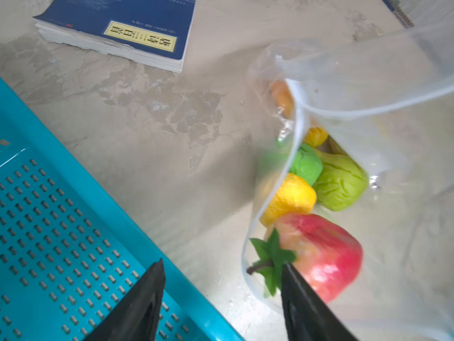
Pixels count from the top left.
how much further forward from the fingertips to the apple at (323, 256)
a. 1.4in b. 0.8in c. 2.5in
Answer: b.
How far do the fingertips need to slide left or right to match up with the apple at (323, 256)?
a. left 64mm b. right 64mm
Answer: b.
